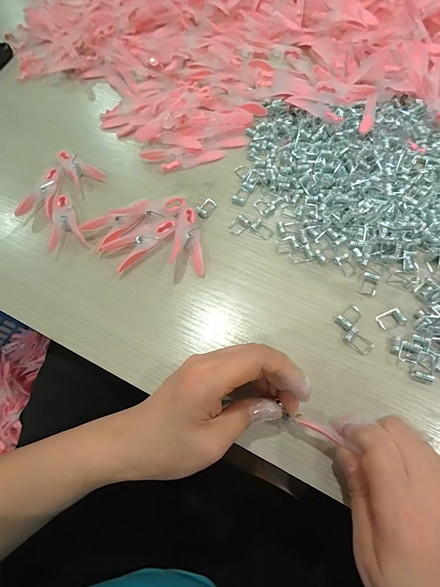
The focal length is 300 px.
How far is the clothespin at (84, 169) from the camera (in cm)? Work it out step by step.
Edges: (57, 153), (105, 181)
Real span ≈ 6.8 cm
Span in pixels = sqrt((105 - 57)^2 + (181 - 153)^2) = 56 px
Depth = focal length * real span / span in pixels = 300 * 6.8 / 56 = 36.4 cm
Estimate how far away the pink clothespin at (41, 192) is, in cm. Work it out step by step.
Edges: (59, 166), (17, 216)
Real span ≈ 7.6 cm
Span in pixels = sqrt((59 - 17)^2 + (216 - 166)^2) = 65 px
Depth = focal length * real span / span in pixels = 300 * 7.6 / 65 = 35.1 cm
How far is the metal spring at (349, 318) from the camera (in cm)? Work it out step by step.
Edges: (357, 308), (340, 328)
Real span ≈ 2.3 cm
Span in pixels = sqrt((357 - 340)^2 + (328 - 308)^2) = 26 px
Depth = focal length * real span / span in pixels = 300 * 2.3 / 26 = 26.5 cm
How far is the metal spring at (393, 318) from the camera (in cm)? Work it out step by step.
Edges: (378, 325), (404, 314)
Real span ≈ 2.5 cm
Span in pixels = sqrt((404 - 378)^2 + (325 - 314)^2) = 28 px
Depth = focal length * real span / span in pixels = 300 * 2.5 / 28 = 26.8 cm
